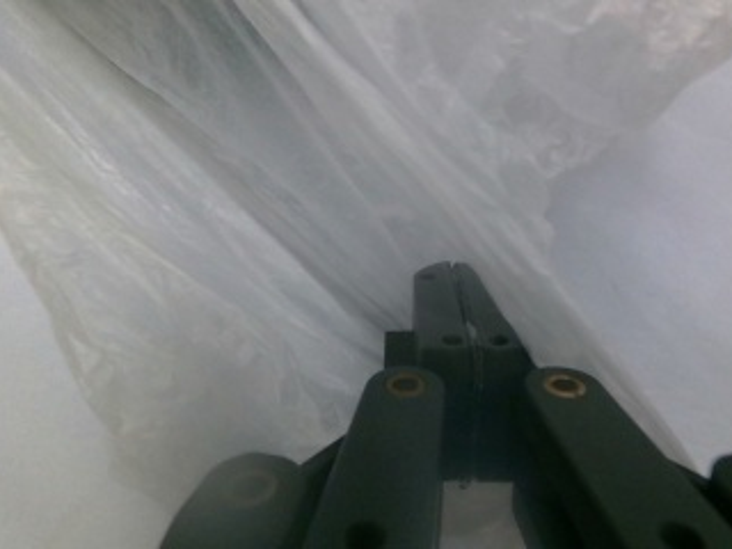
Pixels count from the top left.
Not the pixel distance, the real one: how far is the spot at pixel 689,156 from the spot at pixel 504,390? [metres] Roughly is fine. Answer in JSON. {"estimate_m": 0.12}
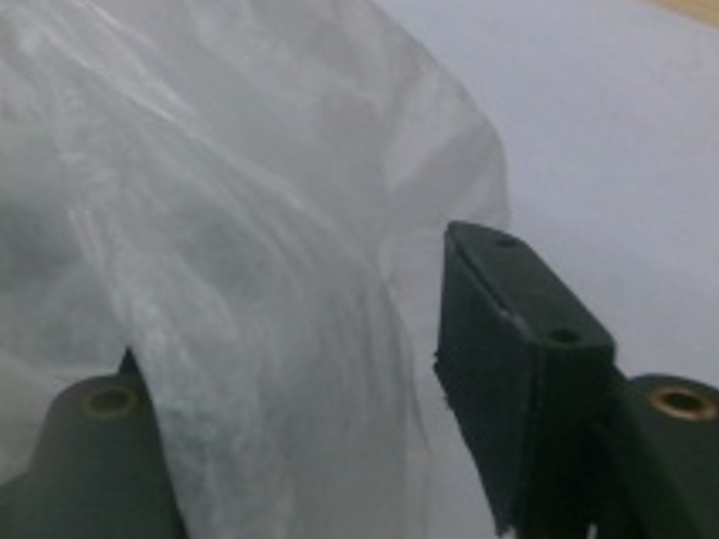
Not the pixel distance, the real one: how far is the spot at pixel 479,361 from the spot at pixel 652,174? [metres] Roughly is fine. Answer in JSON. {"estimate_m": 0.23}
